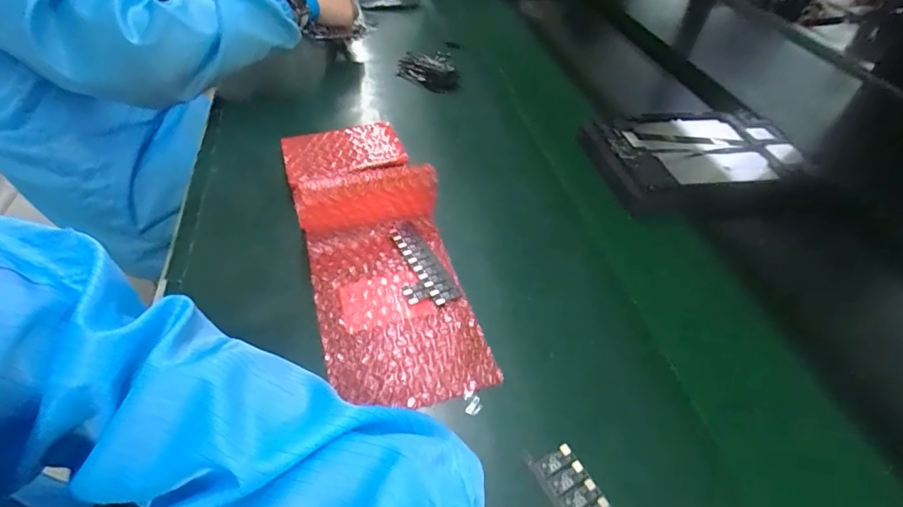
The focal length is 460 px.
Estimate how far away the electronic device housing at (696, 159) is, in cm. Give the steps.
Edge pixels: (593, 163), (806, 163)
Real size ≈ 26.1 cm
Size in the image = 806 − 593 = 213 px
Depth = focal length × real size / size in the image = 460 × 26.1 / 213 = 56.4 cm
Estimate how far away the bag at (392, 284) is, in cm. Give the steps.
Edge pixels: (363, 123), (421, 407)
Real size ≈ 25.6 cm
Size in the image = √((421 − 363)² + (407 − 123)²) = 290 px
Depth = focal length × real size / size in the image = 460 × 25.6 / 290 = 40.6 cm
